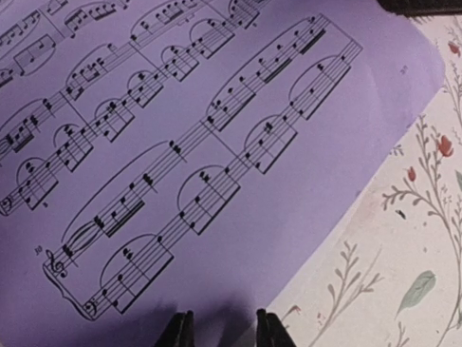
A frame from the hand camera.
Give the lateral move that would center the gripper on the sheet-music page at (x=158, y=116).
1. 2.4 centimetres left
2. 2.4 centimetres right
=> 1. 2.4 centimetres left
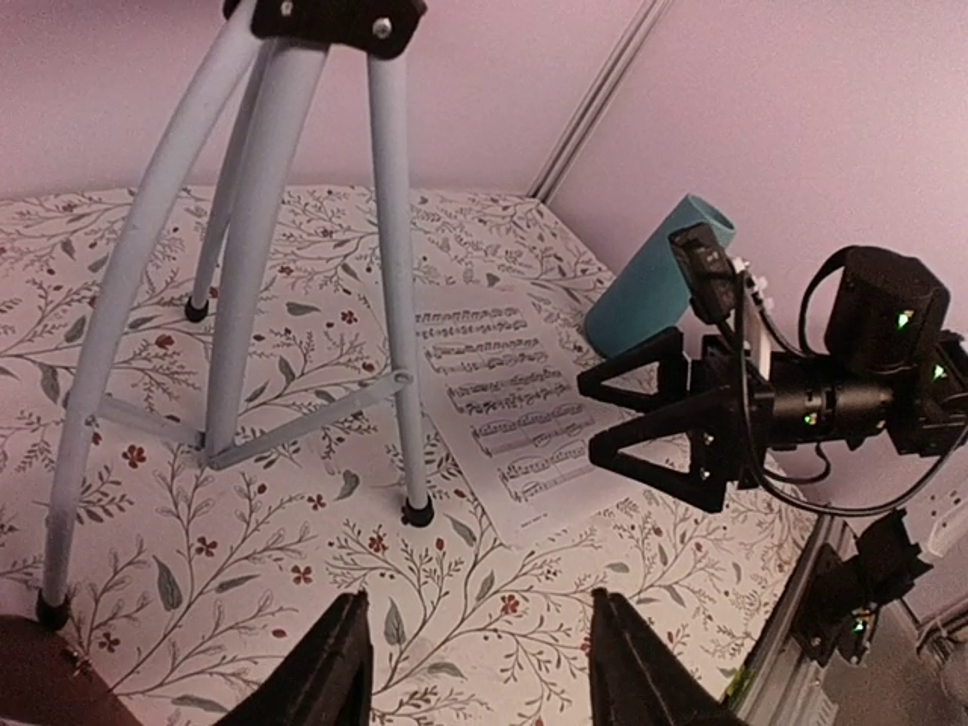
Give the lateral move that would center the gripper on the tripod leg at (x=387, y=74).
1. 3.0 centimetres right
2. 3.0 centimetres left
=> 2. 3.0 centimetres left
